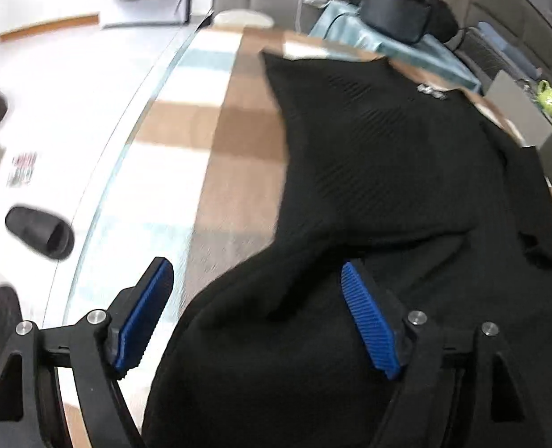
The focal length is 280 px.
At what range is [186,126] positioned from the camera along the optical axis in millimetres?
211

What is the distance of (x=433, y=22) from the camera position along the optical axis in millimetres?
1101

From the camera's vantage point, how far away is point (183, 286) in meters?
0.15

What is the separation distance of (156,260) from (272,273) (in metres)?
0.07

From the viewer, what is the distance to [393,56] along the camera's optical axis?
2.771 feet

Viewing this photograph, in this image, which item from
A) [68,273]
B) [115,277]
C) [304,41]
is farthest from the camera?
[68,273]

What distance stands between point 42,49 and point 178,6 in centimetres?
116.4

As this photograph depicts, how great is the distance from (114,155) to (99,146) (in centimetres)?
9.3

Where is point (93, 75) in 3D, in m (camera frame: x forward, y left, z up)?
(1.104, 0.997, 0.785)

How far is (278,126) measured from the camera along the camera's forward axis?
0.766 feet

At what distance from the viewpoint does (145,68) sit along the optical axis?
1197mm

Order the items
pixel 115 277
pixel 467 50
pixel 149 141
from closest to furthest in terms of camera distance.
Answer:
pixel 115 277
pixel 149 141
pixel 467 50

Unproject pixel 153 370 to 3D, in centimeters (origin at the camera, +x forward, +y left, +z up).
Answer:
(12.3, 6.2, -8.0)

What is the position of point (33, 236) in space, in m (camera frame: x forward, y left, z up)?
(0.588, 0.711, -0.065)

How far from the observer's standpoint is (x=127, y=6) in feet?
4.26

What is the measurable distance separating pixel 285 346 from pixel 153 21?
2184 mm

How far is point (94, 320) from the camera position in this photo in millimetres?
66

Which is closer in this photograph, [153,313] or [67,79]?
[153,313]

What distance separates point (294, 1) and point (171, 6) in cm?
88.0

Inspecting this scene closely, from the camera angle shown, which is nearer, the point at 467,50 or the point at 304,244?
the point at 304,244

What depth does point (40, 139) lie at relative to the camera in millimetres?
828

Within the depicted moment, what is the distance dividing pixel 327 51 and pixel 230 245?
36.1cm

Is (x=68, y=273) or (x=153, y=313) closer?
(x=153, y=313)
